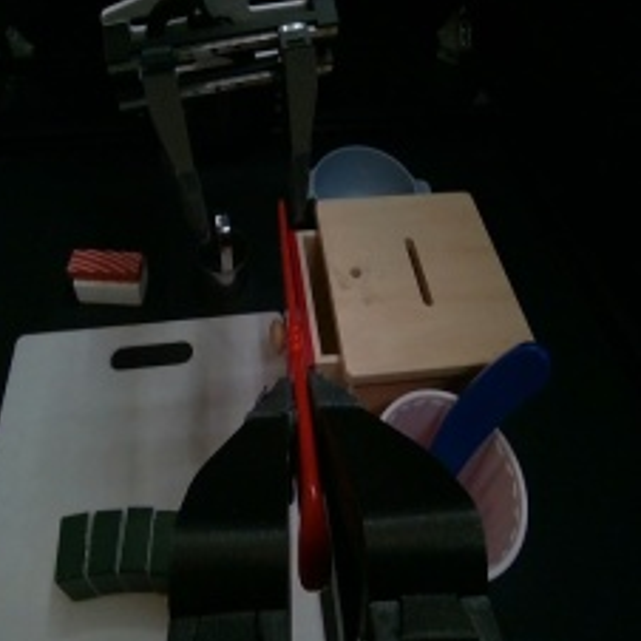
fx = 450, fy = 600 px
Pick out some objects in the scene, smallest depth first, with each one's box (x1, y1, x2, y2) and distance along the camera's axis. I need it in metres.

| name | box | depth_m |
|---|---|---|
| blue plastic utensil | [431, 340, 550, 474] | 0.278 |
| white cup | [380, 389, 528, 579] | 0.306 |
| green block | [119, 508, 153, 593] | 0.319 |
| green block | [54, 513, 96, 601] | 0.322 |
| green block | [88, 511, 125, 596] | 0.326 |
| wooden box | [298, 193, 533, 414] | 0.357 |
| red and white block | [68, 250, 147, 306] | 0.455 |
| light blue bowl | [309, 145, 431, 199] | 0.526 |

